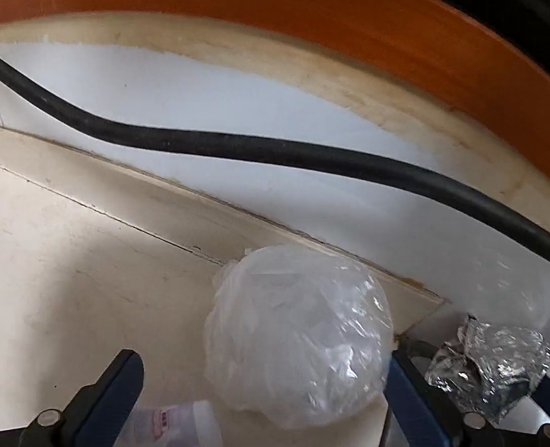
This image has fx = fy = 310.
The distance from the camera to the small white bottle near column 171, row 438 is 0.089 m.
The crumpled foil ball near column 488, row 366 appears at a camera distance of 0.092 m.
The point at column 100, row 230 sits 0.141 m from the camera.
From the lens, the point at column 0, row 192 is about 0.142 m away.
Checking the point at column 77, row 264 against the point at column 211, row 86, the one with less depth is the point at column 211, row 86.
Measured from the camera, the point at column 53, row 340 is 0.101 m away.
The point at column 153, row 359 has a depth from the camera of 0.108 m.
